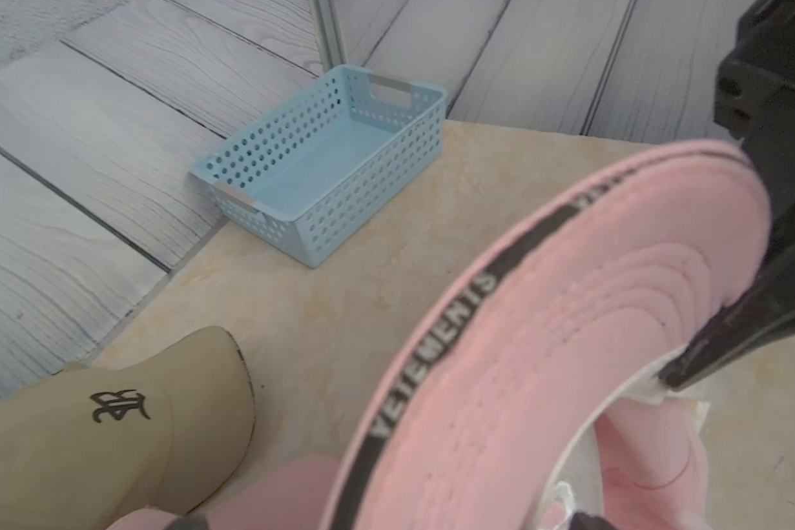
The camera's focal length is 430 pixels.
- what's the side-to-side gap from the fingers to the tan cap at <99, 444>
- Something like 8.2 in to the left.
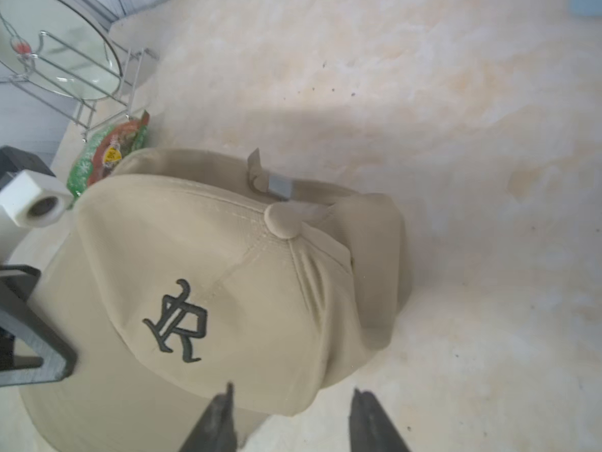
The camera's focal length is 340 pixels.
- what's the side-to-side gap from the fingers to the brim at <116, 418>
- Something like 4.5 in to the left.
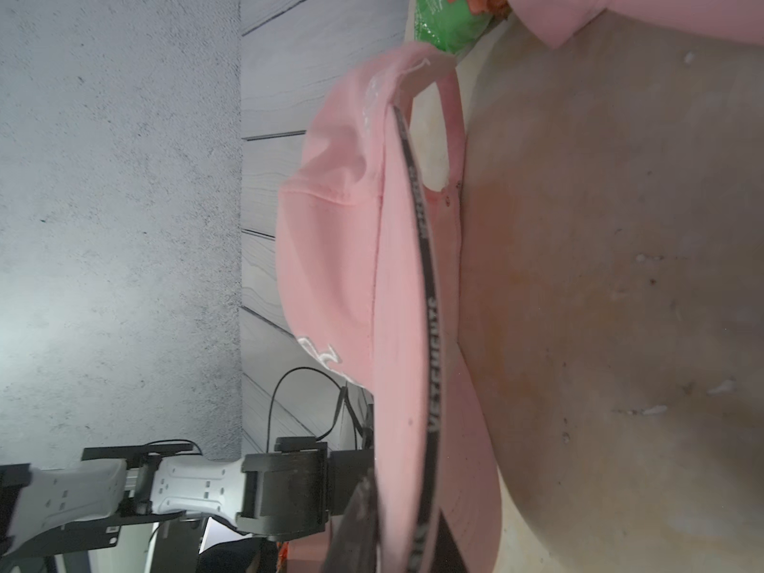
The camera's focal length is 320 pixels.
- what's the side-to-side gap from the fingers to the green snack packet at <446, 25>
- Something like 1.3 in to the right.
